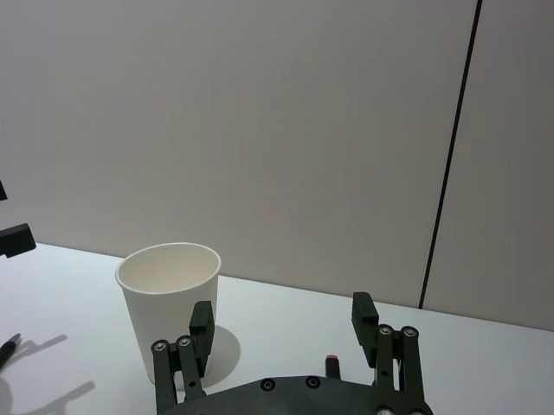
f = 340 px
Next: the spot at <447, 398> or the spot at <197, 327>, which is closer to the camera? spot at <197, 327>
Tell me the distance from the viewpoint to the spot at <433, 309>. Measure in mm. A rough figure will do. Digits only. 417
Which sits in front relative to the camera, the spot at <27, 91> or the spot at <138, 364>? spot at <138, 364>
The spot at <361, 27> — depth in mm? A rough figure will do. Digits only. 335
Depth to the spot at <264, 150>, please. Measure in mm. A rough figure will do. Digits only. 410
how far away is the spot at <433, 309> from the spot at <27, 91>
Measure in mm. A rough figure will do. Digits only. 619
